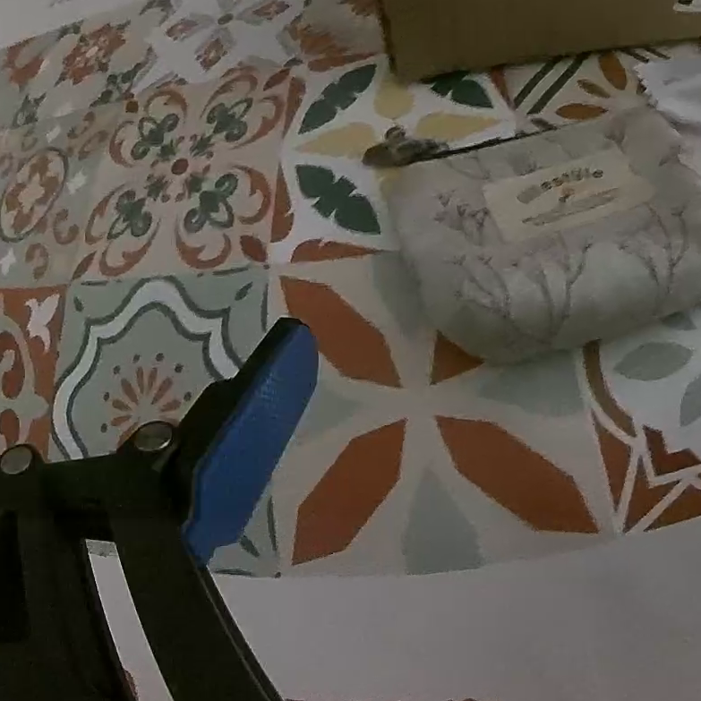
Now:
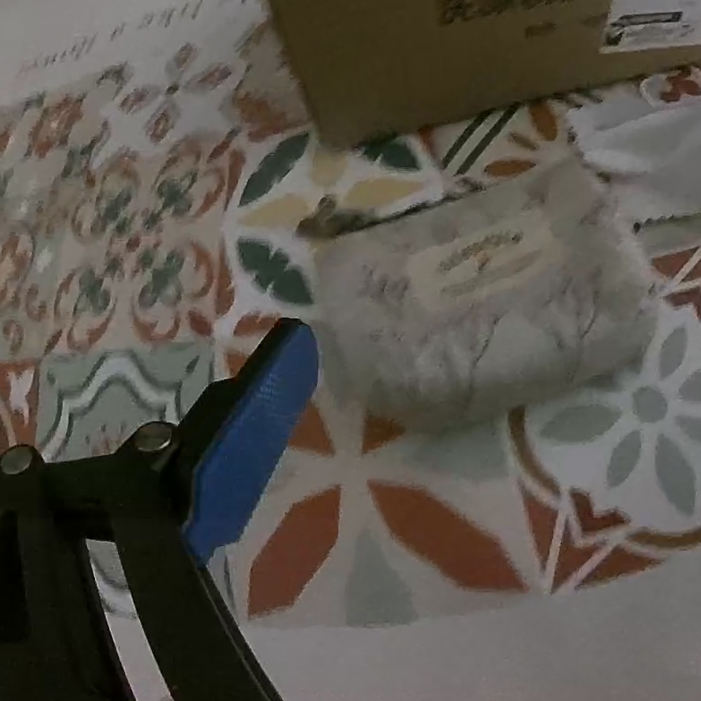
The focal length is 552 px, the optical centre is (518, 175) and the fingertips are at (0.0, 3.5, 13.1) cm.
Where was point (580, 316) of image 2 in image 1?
[669, 247]
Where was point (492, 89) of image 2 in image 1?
[566, 36]
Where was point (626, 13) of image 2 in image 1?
out of view
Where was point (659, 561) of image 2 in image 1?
out of view
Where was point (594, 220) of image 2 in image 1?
[674, 161]
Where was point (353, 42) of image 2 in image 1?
out of view
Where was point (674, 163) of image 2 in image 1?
out of view
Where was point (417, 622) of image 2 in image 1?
[482, 567]
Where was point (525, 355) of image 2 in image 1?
[619, 281]
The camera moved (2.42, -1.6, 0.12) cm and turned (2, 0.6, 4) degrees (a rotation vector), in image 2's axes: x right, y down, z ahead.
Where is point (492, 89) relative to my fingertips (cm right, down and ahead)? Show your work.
Same point in image 1: (566, 36)
Lens distortion: small
Corrected for the turn = (566, 36) rotated by (-2, -0.6, -4) degrees = (551, 54)
Shift in x = 551 - 492 = 59 px
Pixels from centre = 551 - 518 = 33 px
Depth = (focal length · move right - pixels from centre · move ahead) / shift = (552 · 2.42 - 33 · 0.12) / 59 = (1335.84 - 3.96) / 59 = 1331.88 / 59 = 22.6 cm
Right of the camera = (x - centre x) · depth / focal length = (492 - 518) · 22.6 / 552 = -1.1 cm
Down from the camera = (y - centre y) · depth / focal length = (89 - 175) · 22.6 / 552 = -3.5 cm
From the fingertips = (right, down, depth) - fingertips = (-1.1, -3.5, 22.6) - (0.0, 3.5, 13.1) = (-1.1, -7.0, 9.5) cm
Would closing now pinch that exact spot? no
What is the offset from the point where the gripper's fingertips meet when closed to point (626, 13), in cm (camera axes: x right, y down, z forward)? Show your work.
Same point in image 1: out of view, so can't triangulate
Depth ≈ 20.7 cm
Right of the camera ≈ 4.2 cm
Down from the camera ≈ -6.3 cm
From the fingertips = (right, down, depth) - fingertips = (4.2, -6.3, 20.7) - (0.0, 3.5, 13.1) = (4.2, -9.8, 7.6) cm
Would closing now pinch that exact spot? no
